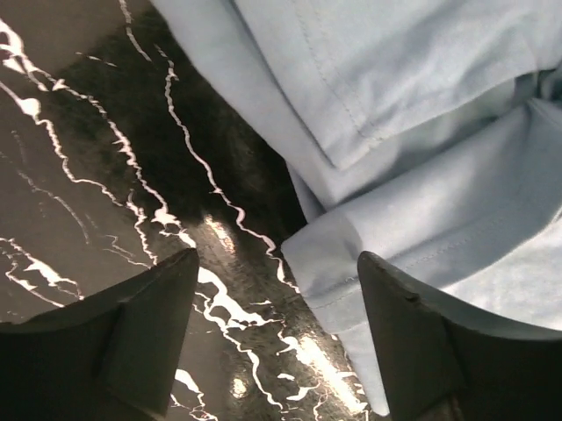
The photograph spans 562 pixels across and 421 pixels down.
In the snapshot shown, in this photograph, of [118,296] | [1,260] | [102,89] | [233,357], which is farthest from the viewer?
[233,357]

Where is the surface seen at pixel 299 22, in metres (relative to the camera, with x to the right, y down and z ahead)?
(0.006, -0.070, 0.125)

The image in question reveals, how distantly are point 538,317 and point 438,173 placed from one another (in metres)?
0.116

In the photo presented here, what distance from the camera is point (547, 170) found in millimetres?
140

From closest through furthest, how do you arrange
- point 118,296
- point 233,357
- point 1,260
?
1. point 118,296
2. point 1,260
3. point 233,357

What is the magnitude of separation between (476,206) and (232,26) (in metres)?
0.128

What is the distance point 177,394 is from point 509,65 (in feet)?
0.815

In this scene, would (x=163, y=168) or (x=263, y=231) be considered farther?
(x=263, y=231)

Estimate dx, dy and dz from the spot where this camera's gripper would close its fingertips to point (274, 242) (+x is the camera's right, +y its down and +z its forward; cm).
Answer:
(-0.2, -0.4, 2.9)

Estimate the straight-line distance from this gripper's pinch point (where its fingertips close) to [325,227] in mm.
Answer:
25

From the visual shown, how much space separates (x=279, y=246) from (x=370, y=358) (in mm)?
83

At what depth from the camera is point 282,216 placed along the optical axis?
6.81 inches

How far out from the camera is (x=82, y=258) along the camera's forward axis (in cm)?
16.7

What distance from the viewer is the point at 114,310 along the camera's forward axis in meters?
0.081

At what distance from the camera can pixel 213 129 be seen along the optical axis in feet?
0.495

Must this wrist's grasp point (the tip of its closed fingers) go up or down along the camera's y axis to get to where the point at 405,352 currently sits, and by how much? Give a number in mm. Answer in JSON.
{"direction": "down", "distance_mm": 20}

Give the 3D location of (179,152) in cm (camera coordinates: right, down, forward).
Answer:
(-4.6, -2.8, 15.3)

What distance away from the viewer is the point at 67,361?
0.200ft

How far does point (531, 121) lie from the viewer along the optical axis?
0.149m

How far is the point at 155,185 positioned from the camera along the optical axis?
157 mm

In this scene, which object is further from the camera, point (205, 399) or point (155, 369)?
point (205, 399)

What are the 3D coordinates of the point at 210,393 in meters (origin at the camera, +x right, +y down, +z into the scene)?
(-0.046, 0.115, 0.217)

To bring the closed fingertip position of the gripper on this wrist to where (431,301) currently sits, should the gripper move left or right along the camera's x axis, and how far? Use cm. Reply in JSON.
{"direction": "right", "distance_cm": 4.1}

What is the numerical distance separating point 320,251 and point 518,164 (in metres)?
0.096

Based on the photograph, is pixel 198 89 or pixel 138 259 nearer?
pixel 198 89

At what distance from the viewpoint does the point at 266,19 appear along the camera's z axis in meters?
0.123

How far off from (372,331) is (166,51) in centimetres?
13.6
